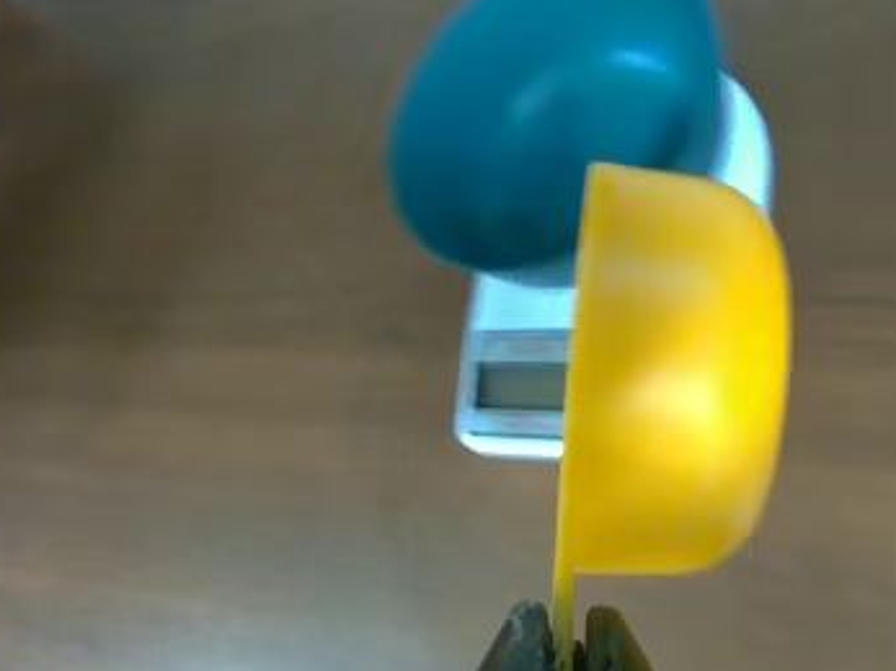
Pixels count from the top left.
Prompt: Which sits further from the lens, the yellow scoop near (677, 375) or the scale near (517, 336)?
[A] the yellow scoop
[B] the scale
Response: B

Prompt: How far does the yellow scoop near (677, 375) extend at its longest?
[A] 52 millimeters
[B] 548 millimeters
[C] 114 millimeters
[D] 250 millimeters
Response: A

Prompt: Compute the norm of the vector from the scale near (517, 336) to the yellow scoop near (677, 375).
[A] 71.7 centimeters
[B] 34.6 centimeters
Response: B

